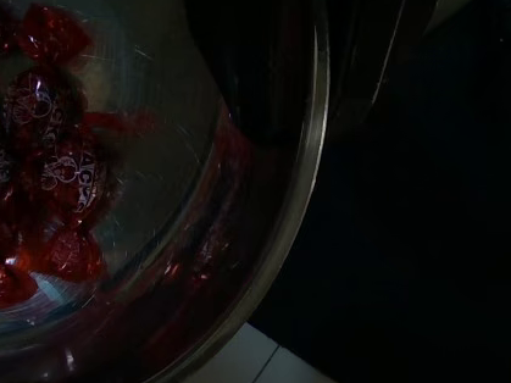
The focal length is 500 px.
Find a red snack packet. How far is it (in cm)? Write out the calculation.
Position in the image: (50, 38)
Opposite edges: (27, 14), (72, 59)
Size in the image = √((72 - 27)² + (59 - 14)²) = 64 px
Physical size ≈ 1.7 cm
Distance from the camera = focal length × physical size / size in the image = 500 × 1.7 / 64 = 13.3 cm
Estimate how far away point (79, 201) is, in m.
0.138
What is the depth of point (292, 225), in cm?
8.3
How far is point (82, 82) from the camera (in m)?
0.140
